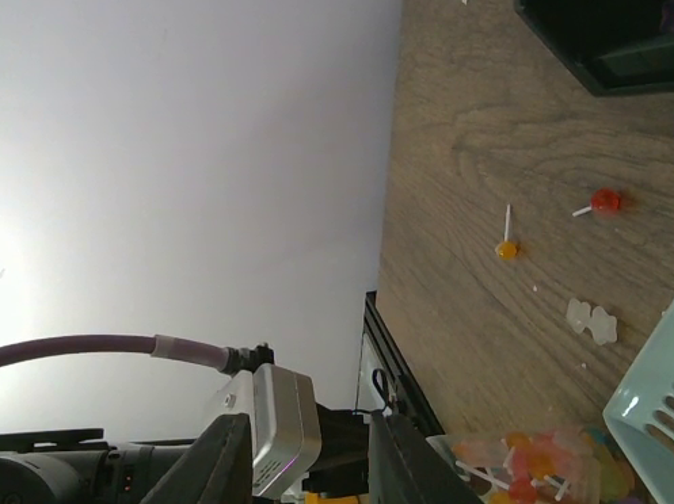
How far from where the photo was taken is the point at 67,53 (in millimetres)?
652

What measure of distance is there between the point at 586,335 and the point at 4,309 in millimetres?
777

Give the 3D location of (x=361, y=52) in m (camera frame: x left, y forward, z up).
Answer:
(-0.033, 0.725, 0.273)

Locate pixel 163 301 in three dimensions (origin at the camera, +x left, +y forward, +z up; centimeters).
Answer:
(26.9, 80.4, -7.7)

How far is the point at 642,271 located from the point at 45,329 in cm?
79.1

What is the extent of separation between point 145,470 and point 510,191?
322 millimetres

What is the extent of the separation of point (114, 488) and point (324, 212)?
0.592 meters

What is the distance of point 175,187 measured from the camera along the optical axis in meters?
0.743

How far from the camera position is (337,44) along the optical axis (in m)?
0.716

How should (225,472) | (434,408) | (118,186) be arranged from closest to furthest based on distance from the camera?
1. (225,472)
2. (434,408)
3. (118,186)

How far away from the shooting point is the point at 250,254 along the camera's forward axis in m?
0.804

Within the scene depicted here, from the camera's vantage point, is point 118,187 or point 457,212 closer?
point 457,212

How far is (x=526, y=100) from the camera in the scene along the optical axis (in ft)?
1.289

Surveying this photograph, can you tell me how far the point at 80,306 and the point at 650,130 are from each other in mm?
758

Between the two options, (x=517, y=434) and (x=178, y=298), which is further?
(x=178, y=298)

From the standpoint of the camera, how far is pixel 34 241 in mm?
729

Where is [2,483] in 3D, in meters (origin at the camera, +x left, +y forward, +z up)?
(0.114, 0.170, -0.079)

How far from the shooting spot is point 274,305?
846 millimetres

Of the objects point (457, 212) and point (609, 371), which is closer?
point (609, 371)

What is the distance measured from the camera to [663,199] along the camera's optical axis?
27.4 centimetres

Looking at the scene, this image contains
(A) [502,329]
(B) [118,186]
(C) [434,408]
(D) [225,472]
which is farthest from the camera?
(B) [118,186]

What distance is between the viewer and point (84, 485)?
0.217m

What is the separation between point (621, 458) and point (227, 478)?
0.295 m
